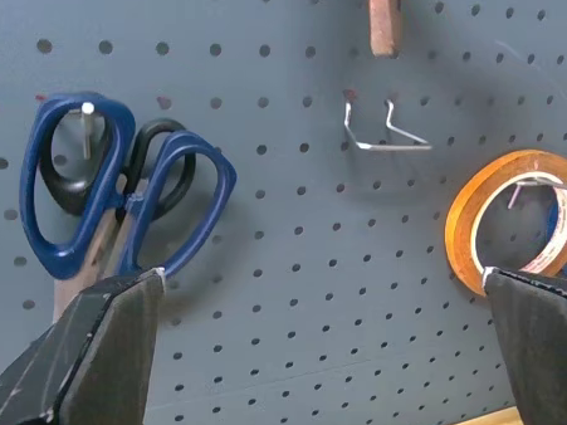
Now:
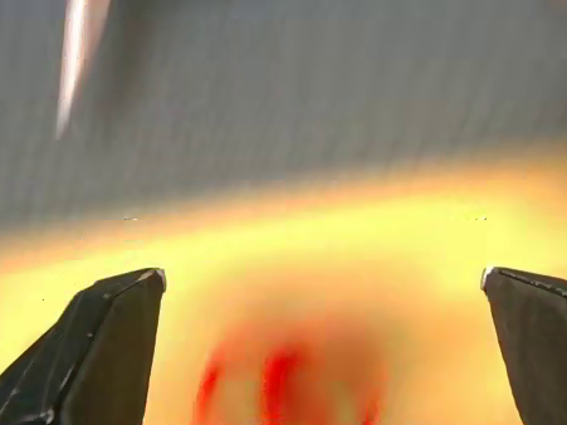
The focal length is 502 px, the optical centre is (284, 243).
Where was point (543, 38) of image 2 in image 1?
[439, 338]
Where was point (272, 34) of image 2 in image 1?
[203, 368]
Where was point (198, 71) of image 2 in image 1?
hidden
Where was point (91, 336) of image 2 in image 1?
on the gripper
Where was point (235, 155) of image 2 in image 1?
out of view
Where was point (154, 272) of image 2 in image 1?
on the gripper
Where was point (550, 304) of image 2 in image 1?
on the gripper
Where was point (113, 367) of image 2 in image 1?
on the gripper
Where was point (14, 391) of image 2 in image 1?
on the gripper
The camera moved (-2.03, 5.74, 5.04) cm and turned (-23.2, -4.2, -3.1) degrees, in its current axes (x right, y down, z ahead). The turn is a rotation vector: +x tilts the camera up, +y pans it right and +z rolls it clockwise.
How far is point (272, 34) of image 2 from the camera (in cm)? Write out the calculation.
In image 1: (203, 368)
Lens distortion: small
With the camera's turn undone = (203, 368) rotated by (23.2, 4.2, 3.1) degrees = (241, 158)
Parallax in y = 158 - 34 = 124 px
Pixels from centre = 158 - 243 = -85 px
Depth = (focal length * move down - pixels from centre * move ahead) / parallax = (502 * 5.74 - (-85) * 5.04) / 124 = (2881.48 - (-428.4)) / 124 = 3309.88 / 124 = 26.7 cm
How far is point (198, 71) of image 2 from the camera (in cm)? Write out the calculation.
In image 1: hidden, so can't triangulate
Depth: about 26.5 cm
